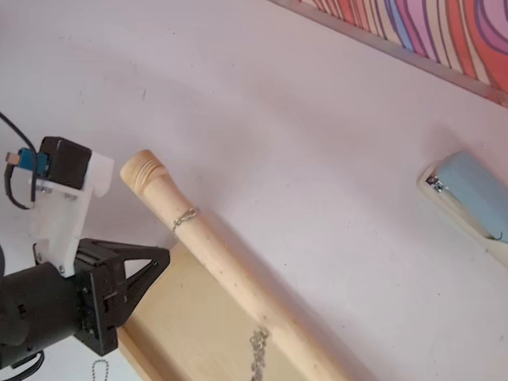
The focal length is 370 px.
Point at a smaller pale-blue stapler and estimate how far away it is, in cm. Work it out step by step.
Pixel: (460, 186)
Endpoints: (463, 232), (506, 187)
Apparent size = sqrt((506 - 463)^2 + (232 - 187)^2) = 62 px
Actual size ≈ 6.9 cm
Depth = focal length * actual size / apparent size = 370 * 6.9 / 62 = 41.2 cm
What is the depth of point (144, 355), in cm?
41.8
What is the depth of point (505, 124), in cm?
49.6
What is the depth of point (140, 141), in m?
0.482
